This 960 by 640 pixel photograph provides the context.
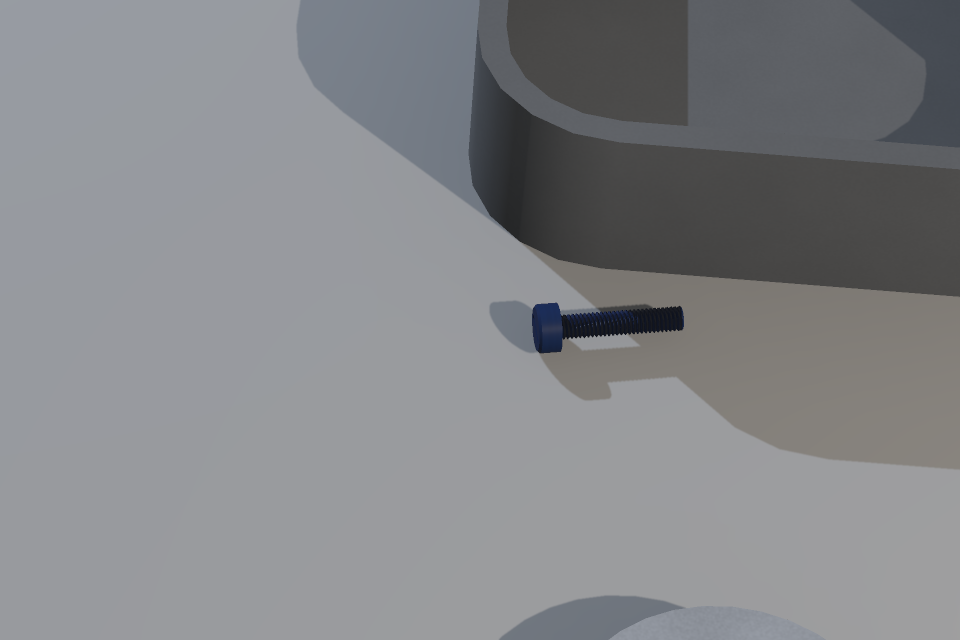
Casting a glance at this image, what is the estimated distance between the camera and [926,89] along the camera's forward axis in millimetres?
588

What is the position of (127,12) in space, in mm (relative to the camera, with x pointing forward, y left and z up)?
(595, 91, 80)

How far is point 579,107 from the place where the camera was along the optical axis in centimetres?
57.8

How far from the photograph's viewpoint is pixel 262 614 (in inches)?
19.03

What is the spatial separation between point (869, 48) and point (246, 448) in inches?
7.94

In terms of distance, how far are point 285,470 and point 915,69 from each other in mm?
202

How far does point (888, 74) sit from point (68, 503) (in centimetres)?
23.8

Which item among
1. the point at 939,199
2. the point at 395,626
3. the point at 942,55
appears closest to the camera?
the point at 395,626

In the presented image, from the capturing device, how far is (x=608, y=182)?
525 mm

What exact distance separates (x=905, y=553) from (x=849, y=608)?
0.020 meters

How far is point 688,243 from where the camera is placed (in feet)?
1.771

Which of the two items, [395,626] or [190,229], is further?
[190,229]

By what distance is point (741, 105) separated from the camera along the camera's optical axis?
1.907 feet

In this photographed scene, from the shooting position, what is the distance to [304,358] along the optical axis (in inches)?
20.74

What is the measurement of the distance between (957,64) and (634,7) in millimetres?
85

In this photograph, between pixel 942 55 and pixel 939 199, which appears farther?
pixel 942 55

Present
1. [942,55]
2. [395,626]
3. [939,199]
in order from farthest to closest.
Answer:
[942,55]
[939,199]
[395,626]

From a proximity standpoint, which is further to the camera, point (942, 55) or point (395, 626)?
point (942, 55)

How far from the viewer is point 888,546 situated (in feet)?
1.649

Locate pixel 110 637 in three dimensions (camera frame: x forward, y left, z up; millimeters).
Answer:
(478, 77, -66)

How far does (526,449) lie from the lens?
51.4cm

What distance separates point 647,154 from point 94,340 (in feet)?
0.437

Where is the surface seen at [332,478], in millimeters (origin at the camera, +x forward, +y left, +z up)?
(506, 32, -35)
